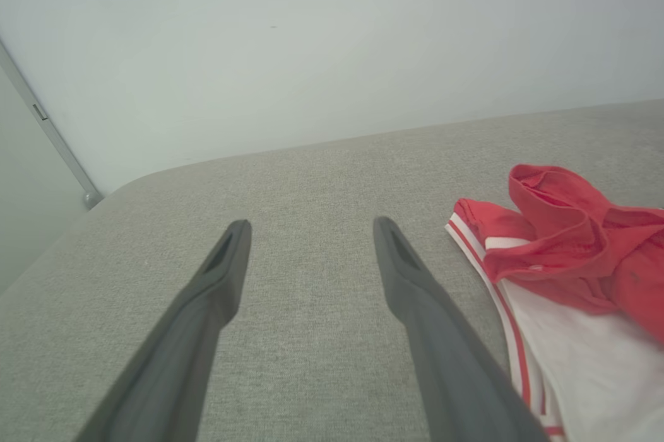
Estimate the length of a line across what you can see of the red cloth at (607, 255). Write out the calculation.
Real size ≈ 6.2 cm
Endpoints: (585, 311), (628, 207)
Size in the image = sqrt((628 - 585)^2 + (311 - 207)^2) = 113 px
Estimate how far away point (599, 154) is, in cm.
31.1
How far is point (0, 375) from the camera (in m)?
0.220
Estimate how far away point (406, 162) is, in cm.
36.5
